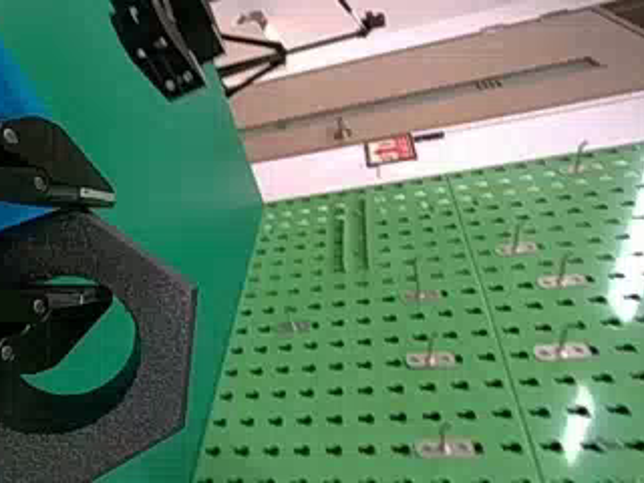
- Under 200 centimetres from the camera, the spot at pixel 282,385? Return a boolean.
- True
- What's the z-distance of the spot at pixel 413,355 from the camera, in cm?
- Roughly 76.0 centimetres.
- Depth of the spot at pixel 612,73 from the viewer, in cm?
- Roughly 166.2 centimetres.
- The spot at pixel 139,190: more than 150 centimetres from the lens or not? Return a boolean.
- False
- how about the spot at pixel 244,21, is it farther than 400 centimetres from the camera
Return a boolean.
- False
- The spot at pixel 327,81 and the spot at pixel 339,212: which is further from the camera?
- The spot at pixel 327,81.
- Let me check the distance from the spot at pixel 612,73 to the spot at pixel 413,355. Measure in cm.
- Roughly 151.0 centimetres.
